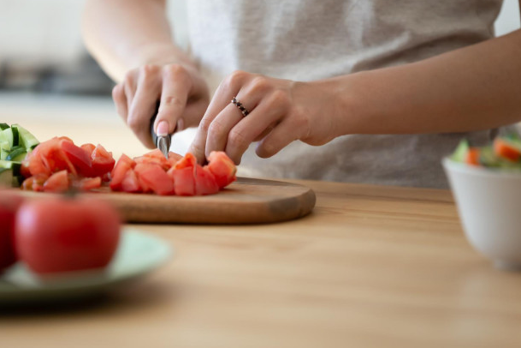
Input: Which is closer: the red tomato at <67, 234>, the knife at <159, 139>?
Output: the red tomato
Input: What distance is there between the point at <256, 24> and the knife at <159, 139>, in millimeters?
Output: 238 mm
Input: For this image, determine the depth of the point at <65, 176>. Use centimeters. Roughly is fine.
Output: 109 cm
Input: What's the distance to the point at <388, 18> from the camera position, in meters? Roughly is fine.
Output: 1.35 m
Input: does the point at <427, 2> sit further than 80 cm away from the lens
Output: yep
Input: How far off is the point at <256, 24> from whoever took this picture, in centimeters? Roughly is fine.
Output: 141 cm
